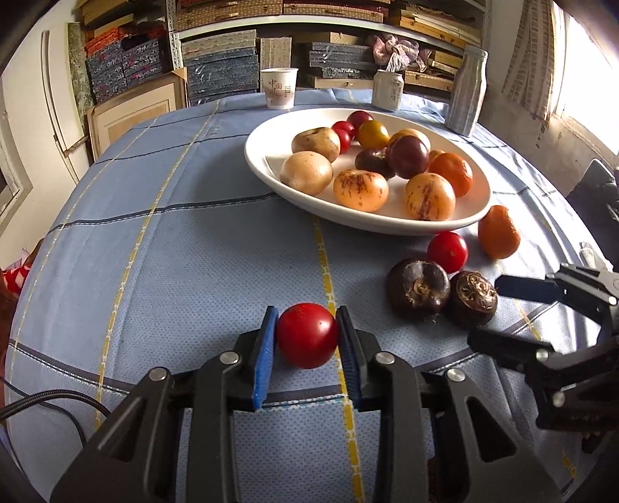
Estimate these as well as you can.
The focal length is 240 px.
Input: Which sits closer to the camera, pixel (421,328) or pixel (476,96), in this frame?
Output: Pixel (421,328).
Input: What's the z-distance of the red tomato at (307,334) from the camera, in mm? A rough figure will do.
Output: About 100 mm.
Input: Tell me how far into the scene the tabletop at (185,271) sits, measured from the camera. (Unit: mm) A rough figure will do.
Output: About 157 mm.
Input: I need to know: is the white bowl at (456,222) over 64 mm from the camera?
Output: Yep.
